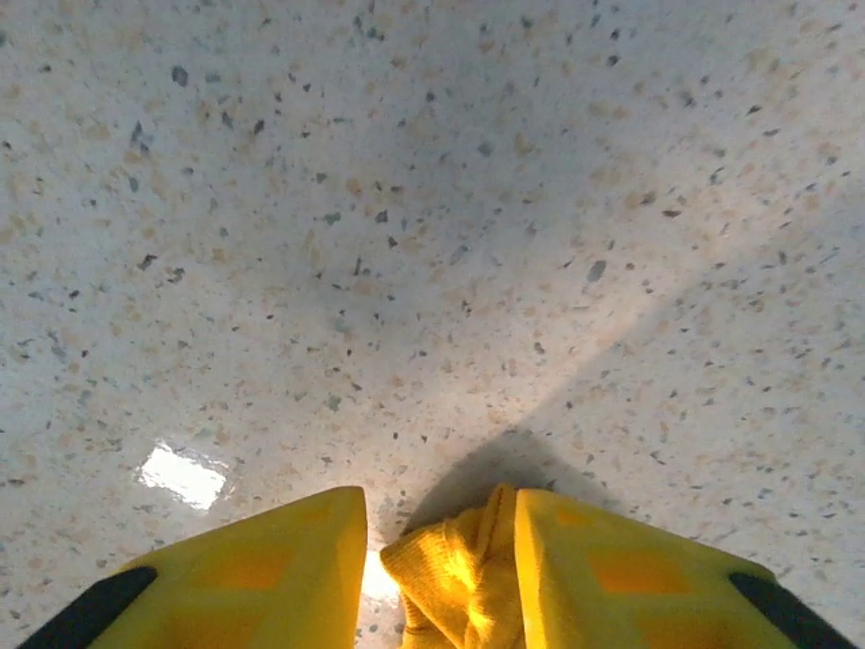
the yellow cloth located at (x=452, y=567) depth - 13.1 cm
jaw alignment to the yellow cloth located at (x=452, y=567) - Right by 0.3 cm, down by 4.1 cm
